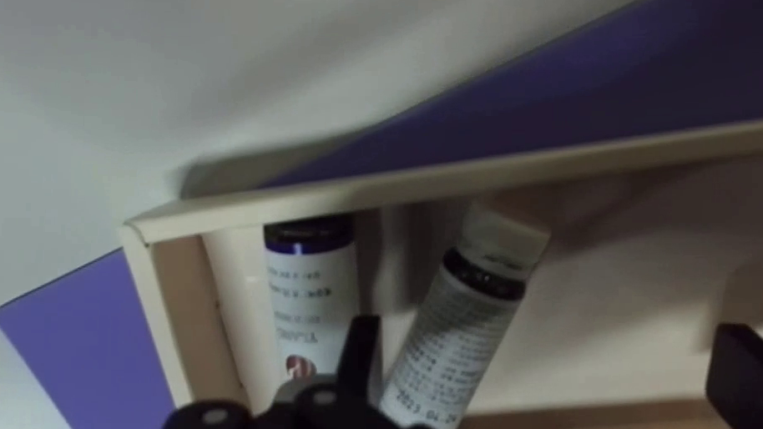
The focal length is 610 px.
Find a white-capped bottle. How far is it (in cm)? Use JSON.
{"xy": [474, 297], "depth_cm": 15.3}
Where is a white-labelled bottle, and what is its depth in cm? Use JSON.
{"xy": [310, 254], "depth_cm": 15.6}
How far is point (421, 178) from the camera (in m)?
0.144
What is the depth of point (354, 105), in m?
0.165
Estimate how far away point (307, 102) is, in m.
0.166
